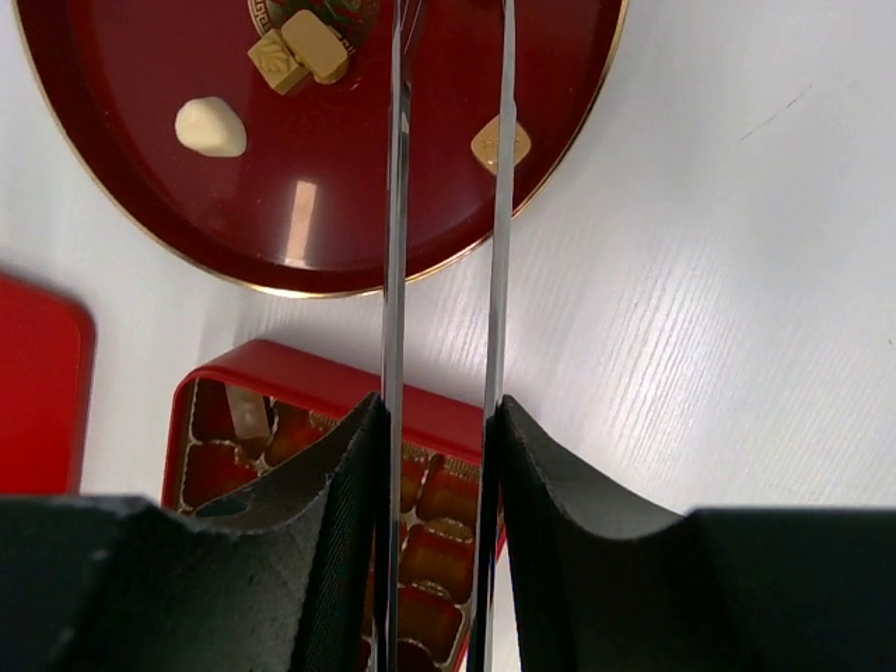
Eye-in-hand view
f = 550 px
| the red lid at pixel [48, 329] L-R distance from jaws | 25.4 cm left |
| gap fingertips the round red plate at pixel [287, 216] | 19.2 cm |
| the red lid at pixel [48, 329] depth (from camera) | 34.5 cm |
